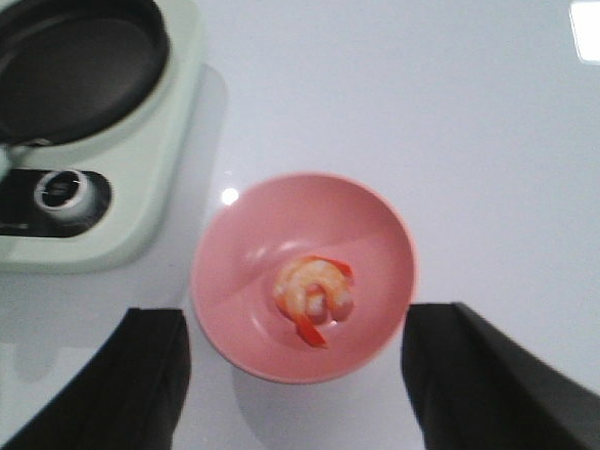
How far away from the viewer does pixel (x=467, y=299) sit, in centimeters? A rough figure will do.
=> ~34 cm.
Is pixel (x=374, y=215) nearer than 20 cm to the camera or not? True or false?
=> False.
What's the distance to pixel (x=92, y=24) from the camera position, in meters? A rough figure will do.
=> ~0.42 m.
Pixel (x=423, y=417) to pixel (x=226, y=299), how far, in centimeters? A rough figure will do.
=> ~23 cm.
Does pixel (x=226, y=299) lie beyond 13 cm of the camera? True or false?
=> True.
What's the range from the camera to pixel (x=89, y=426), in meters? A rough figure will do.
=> ~0.08 m.
